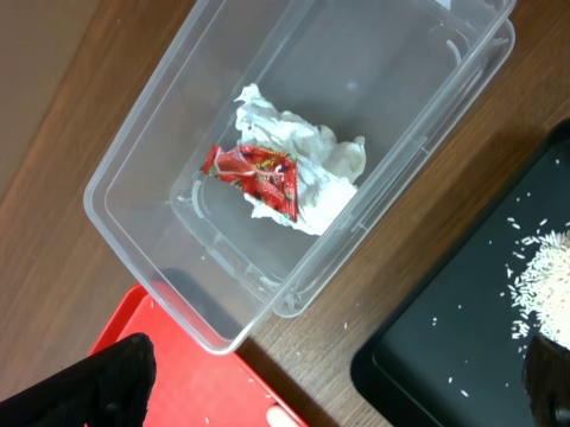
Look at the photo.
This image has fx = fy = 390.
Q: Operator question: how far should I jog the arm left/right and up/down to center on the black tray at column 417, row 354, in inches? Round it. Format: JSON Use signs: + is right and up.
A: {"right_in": 3, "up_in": -7}
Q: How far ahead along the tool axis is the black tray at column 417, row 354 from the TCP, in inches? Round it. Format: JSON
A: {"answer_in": 7}
